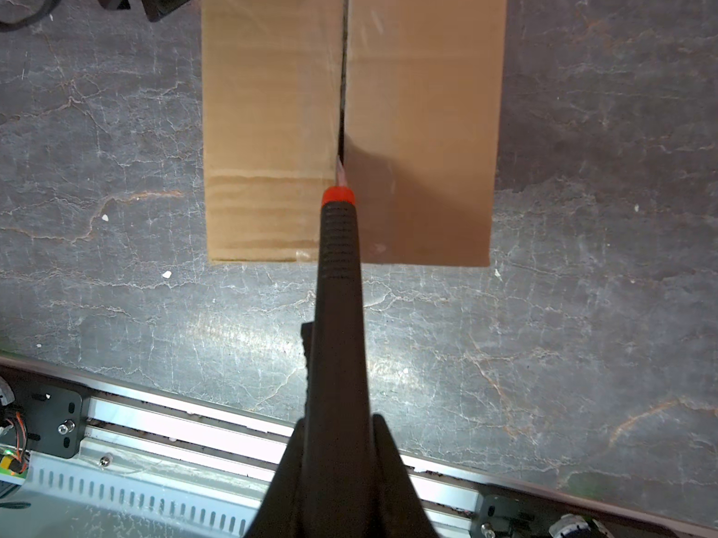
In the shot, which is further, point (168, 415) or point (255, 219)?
point (168, 415)

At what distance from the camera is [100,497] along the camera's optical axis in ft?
1.029

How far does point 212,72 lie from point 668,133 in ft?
1.283

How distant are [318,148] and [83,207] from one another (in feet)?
0.972

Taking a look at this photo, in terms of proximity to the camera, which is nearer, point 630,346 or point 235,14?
point 235,14

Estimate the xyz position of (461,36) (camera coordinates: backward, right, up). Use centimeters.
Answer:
(-13.6, 4.4, 9.4)

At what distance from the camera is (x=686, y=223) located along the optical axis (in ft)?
1.034

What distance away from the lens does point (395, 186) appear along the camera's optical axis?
0.140 m

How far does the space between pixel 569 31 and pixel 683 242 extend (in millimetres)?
213

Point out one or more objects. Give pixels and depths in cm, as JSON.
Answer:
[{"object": "knife", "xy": [336, 277], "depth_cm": 8.9}]

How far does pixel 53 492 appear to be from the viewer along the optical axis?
0.310 meters

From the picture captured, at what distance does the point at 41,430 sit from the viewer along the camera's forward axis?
0.294 meters

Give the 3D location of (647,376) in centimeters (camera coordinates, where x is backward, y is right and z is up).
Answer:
(-32.9, 27.9, -9.7)

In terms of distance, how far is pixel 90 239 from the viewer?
0.945ft

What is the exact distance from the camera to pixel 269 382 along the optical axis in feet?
1.023

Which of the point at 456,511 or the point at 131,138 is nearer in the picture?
the point at 131,138

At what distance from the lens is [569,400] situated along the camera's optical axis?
12.93 inches

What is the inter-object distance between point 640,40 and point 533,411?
13.29 inches
